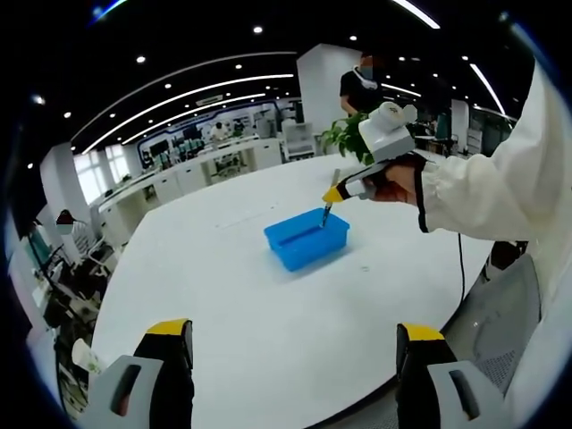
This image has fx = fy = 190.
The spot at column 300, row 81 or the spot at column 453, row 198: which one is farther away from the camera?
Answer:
The spot at column 300, row 81.
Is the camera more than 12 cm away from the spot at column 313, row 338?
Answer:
Yes.
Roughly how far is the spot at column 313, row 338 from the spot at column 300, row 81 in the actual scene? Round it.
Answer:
Approximately 402 cm.
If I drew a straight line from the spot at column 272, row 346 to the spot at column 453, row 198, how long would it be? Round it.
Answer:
Approximately 34 cm.
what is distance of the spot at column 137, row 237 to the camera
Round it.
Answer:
Approximately 64 cm.
